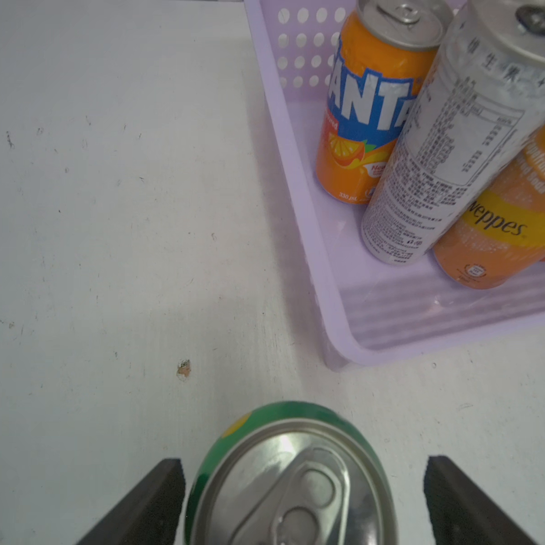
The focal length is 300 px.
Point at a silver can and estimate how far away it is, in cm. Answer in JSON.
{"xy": [516, 53], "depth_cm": 11.4}
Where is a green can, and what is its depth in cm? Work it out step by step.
Position in the image: (292, 481)
Endpoints: (197, 473), (384, 473)
Size in the image = 384 - 197 = 187 px
True size ≈ 5.3 cm
Depth = focal length × true size / size in the image = 300 × 5.3 / 187 = 8.5 cm
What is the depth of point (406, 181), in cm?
17.8
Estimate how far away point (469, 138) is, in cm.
14.1
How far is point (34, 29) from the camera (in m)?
0.294
